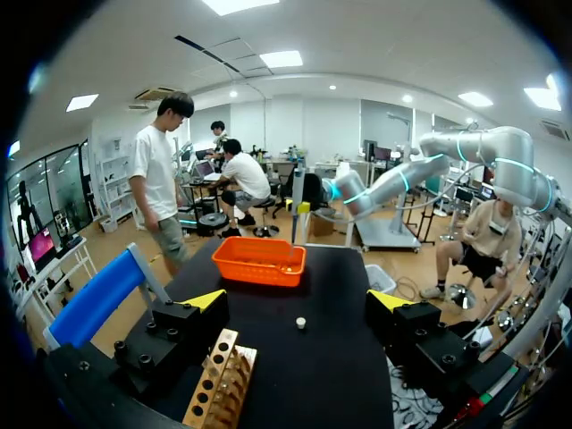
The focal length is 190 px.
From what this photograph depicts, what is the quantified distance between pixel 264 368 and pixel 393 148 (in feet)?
19.079

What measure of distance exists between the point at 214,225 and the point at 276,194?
1196 millimetres

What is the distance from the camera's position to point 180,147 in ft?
16.508

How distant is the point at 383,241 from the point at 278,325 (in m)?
2.010

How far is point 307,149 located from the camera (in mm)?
4903

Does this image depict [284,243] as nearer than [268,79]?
Yes

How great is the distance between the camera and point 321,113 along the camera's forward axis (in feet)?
14.629

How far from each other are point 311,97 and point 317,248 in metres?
4.965

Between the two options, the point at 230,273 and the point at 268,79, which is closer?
the point at 230,273

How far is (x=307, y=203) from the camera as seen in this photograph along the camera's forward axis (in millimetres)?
511

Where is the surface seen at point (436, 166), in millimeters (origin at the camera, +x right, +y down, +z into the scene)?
(548, -219, 559)

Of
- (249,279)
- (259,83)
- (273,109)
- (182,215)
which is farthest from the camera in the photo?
(273,109)

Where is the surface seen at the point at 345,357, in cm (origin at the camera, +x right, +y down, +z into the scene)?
(11.6, 30.9, 34.4)

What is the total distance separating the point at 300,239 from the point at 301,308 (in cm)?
191.4

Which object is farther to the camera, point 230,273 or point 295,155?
point 295,155

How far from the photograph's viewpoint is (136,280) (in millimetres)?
264

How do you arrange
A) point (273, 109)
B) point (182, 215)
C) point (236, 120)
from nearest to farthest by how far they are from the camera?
point (182, 215) < point (273, 109) < point (236, 120)

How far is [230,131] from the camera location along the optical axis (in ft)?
16.466

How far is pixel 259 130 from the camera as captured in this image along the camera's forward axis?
4.913 meters

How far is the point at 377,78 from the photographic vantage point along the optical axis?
2.579m

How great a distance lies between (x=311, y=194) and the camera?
0.559m

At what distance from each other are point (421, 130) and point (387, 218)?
12.088ft

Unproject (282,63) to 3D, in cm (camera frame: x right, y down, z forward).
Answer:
(-19.1, -256.2, 222.2)
